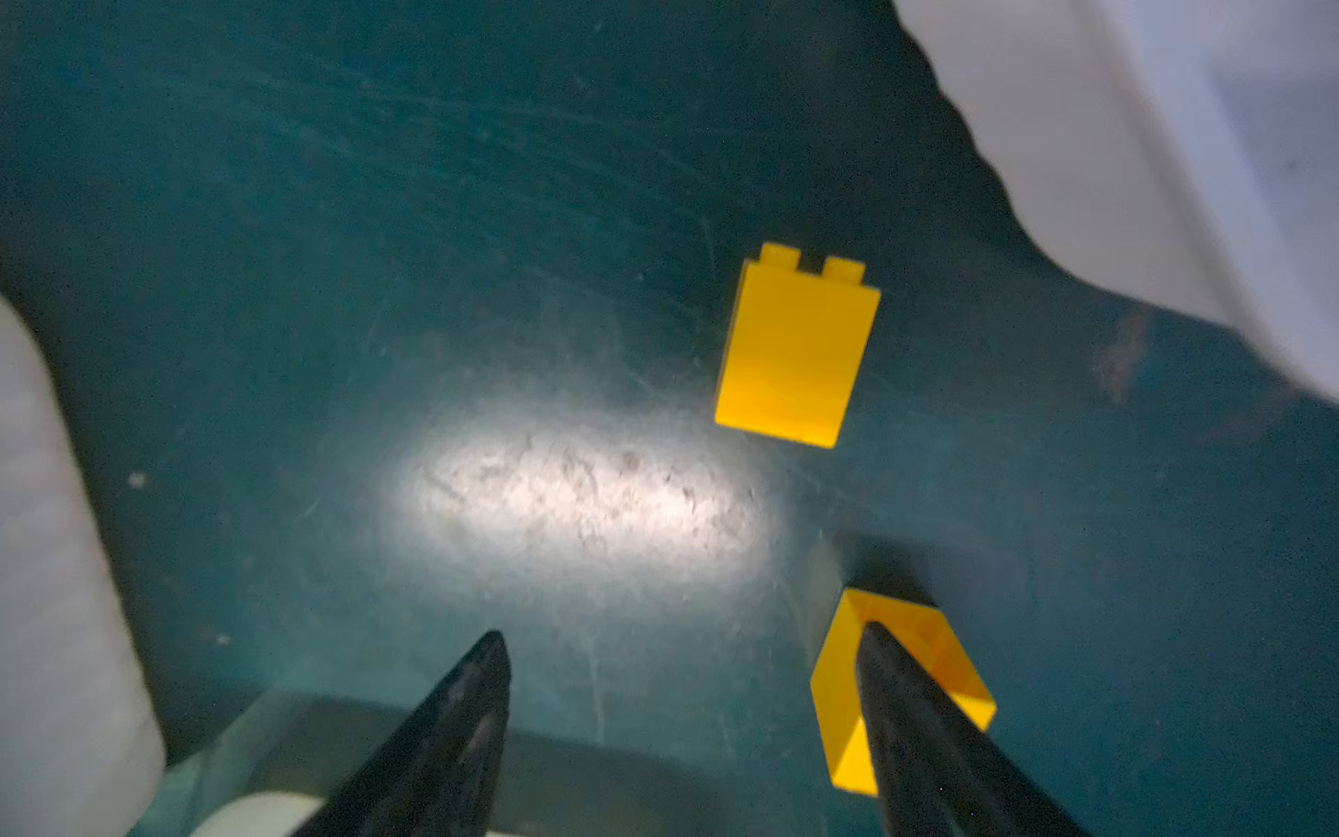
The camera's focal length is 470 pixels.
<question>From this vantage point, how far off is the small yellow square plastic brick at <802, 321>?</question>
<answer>I'd estimate 0.11 m.</answer>
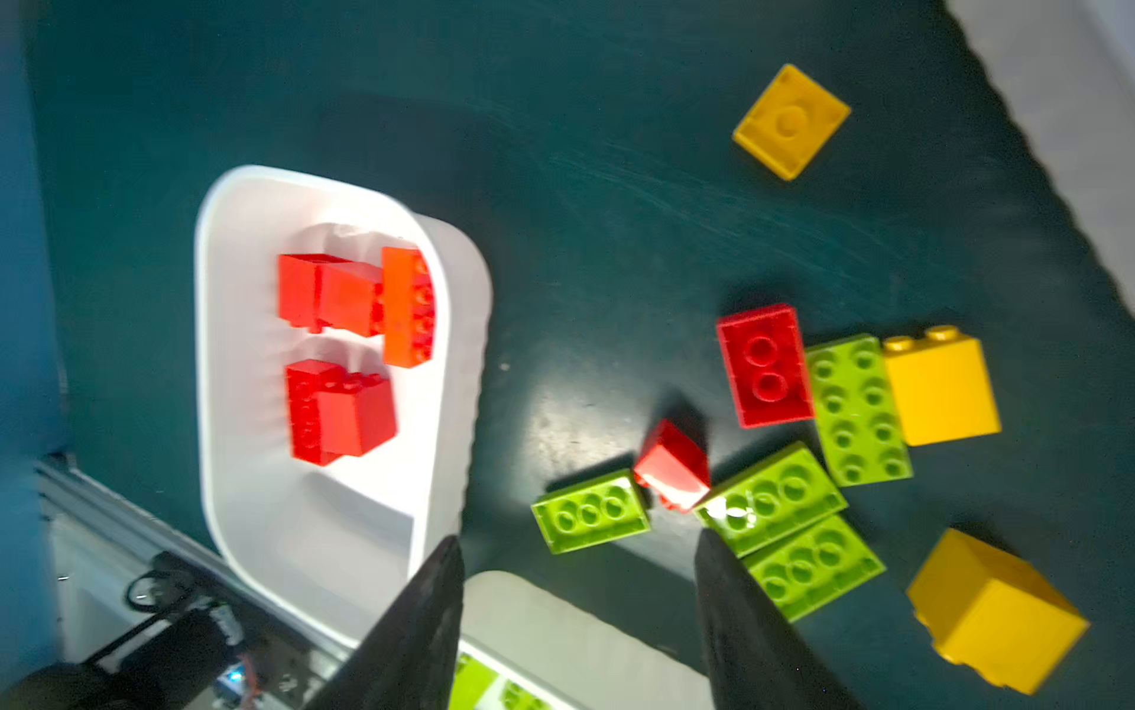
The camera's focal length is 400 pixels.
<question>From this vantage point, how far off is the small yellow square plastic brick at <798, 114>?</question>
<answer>I'd estimate 0.17 m.</answer>
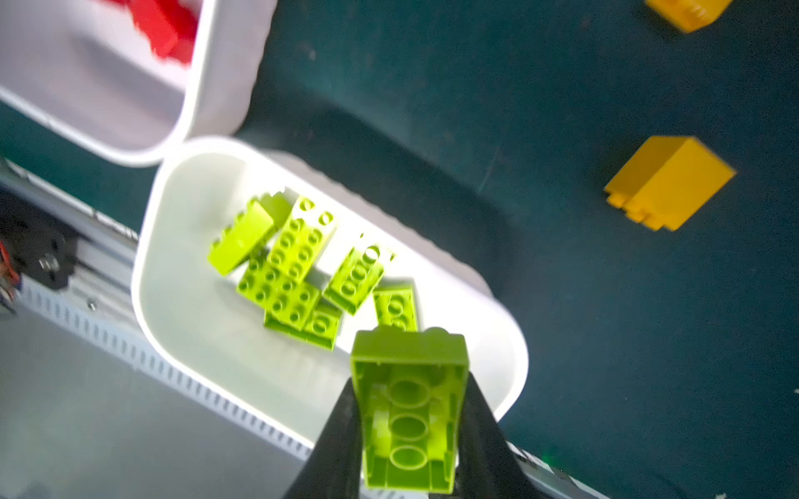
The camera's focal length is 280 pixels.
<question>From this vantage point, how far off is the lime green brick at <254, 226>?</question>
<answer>I'd estimate 0.20 m.</answer>
